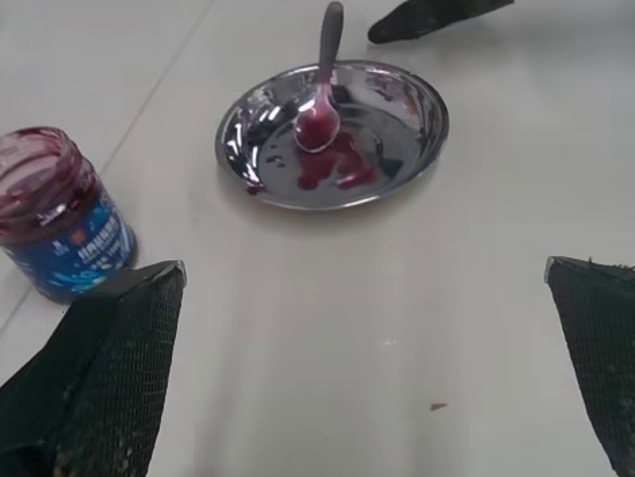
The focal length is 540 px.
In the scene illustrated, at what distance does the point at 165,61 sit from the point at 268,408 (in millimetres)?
324

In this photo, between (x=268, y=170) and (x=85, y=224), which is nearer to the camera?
(x=85, y=224)

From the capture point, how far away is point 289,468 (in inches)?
8.43

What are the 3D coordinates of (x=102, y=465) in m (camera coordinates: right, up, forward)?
(-0.027, -0.028, 0.067)

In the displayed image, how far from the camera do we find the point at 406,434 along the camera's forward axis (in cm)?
21.6

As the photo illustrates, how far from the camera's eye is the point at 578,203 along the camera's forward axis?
0.281 m

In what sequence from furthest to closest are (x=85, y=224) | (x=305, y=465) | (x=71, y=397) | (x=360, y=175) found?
(x=360, y=175), (x=85, y=224), (x=305, y=465), (x=71, y=397)

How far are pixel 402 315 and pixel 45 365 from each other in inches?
7.97

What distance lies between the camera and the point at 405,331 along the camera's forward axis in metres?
0.247

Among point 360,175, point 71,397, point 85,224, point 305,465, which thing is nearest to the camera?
point 71,397

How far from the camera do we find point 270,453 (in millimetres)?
219

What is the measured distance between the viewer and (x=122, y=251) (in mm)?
282

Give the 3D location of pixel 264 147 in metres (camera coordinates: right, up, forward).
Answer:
(-0.034, 0.058, 0.340)

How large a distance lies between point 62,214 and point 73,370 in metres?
0.202

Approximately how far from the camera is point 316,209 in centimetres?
27.9

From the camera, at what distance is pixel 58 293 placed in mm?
273

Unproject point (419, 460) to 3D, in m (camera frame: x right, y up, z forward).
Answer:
(0.039, -0.087, 0.209)

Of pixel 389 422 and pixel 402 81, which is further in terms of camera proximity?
pixel 402 81

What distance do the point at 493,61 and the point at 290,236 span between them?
0.651 feet

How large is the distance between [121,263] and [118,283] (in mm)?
211

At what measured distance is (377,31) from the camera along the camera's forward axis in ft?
1.282

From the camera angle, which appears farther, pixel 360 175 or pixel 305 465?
pixel 360 175

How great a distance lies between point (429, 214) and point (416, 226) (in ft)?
0.037
